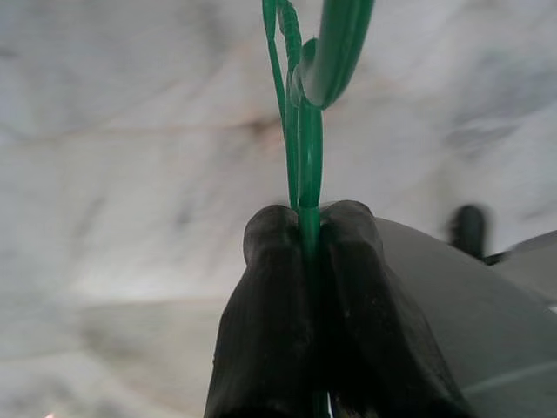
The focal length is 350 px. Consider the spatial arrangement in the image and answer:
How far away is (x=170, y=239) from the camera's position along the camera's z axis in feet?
2.088

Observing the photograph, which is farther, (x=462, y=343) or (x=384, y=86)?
(x=384, y=86)

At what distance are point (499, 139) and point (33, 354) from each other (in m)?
1.047

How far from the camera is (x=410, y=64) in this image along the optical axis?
1.937 ft

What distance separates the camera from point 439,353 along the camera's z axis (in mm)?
65

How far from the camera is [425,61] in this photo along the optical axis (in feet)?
1.935

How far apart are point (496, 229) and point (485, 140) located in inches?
6.45

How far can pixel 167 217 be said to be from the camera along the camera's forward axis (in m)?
0.630

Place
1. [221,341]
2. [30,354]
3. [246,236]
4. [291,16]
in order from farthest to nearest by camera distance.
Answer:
[30,354], [291,16], [246,236], [221,341]

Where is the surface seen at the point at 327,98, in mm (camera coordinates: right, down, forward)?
(10, -24, 76)

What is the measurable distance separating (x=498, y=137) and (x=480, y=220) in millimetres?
151

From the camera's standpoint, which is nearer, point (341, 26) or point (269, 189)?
point (341, 26)

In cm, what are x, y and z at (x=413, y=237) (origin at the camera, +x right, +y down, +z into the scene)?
(6.1, 1.2, 16.3)

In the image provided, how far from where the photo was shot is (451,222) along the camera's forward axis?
25.12 inches

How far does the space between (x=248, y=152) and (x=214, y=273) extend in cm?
23.0

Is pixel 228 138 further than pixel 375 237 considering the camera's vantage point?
Yes

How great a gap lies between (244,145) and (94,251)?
1.148 ft

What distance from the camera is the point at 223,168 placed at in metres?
0.619

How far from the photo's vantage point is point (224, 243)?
0.639 m

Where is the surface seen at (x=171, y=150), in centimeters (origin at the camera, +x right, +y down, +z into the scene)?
(-19.4, -10.8, 61.6)

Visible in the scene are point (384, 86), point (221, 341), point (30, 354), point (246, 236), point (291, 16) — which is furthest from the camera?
point (30, 354)

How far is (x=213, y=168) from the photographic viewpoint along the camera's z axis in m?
0.620
